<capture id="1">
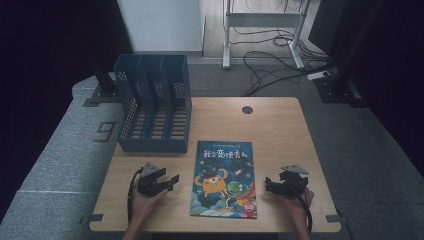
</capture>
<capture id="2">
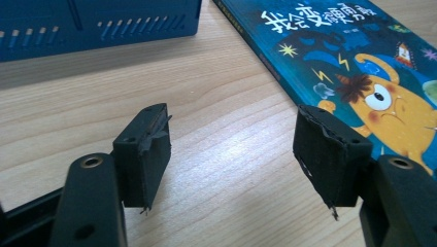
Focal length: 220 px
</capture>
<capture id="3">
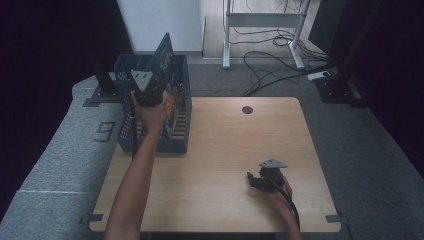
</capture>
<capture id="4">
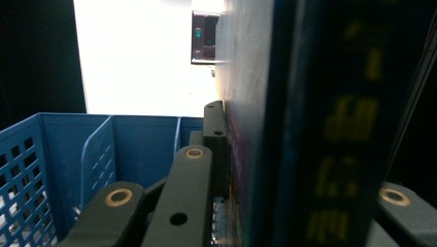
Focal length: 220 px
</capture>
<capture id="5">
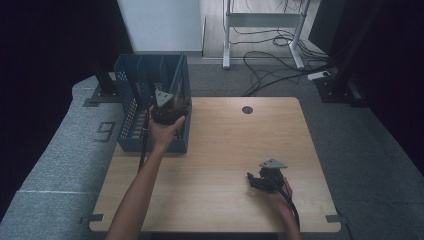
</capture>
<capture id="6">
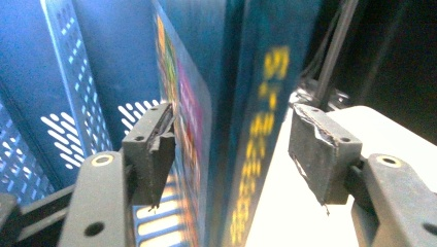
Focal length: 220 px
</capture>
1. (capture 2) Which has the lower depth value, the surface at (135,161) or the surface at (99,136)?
The surface at (135,161)
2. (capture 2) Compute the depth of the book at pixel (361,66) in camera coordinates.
20.1 centimeters
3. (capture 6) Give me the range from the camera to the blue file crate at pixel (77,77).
18.3 centimeters
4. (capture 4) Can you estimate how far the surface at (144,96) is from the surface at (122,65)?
24.2 centimeters
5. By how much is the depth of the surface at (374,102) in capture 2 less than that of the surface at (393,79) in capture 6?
106.2 centimeters
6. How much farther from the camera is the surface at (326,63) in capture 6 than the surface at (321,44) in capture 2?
126.6 centimeters
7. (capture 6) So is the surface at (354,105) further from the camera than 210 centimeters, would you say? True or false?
False
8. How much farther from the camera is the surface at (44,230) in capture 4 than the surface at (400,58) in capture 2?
5.5 centimeters
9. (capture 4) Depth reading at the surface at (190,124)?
28.7 centimeters
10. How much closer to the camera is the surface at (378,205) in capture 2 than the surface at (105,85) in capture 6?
19.1 centimeters
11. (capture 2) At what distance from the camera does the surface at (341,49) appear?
21.2 centimeters
